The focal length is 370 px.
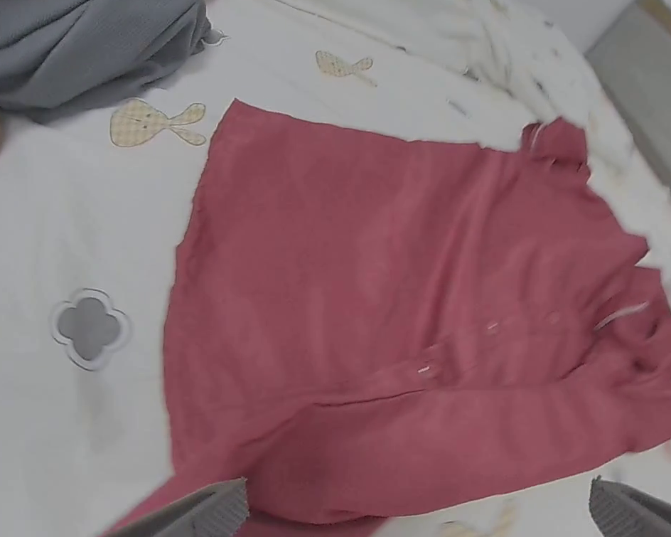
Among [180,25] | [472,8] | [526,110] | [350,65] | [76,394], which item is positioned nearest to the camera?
[76,394]

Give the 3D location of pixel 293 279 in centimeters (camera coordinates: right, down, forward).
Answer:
(-2.8, 0.7, 25.3)

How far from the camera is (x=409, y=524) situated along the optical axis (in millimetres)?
190

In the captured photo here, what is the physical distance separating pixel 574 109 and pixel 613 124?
0.526 feet

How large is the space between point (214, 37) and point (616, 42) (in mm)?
1439

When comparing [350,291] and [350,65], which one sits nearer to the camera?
[350,291]

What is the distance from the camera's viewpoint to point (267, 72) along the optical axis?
15.09 inches

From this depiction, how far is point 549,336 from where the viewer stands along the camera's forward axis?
0.292 meters

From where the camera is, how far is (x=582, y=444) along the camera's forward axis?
23.2 cm

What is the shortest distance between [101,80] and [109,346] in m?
0.211

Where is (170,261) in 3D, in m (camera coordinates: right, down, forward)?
(-0.106, -0.006, 0.235)

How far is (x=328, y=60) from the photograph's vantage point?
444 millimetres

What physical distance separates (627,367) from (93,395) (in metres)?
0.445

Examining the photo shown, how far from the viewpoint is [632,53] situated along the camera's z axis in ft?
3.103

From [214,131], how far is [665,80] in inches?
53.75

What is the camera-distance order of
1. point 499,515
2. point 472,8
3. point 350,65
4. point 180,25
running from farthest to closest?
point 472,8
point 350,65
point 180,25
point 499,515

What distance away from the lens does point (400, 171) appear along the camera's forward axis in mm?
342

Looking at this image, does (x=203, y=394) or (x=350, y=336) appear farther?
(x=350, y=336)

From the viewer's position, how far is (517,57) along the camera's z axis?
566mm

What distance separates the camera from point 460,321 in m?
0.254

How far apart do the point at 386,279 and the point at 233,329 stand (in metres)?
0.118

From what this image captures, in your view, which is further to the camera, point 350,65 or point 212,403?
point 350,65

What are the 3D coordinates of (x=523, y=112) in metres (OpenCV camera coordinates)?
(0.336, -0.301, 0.603)
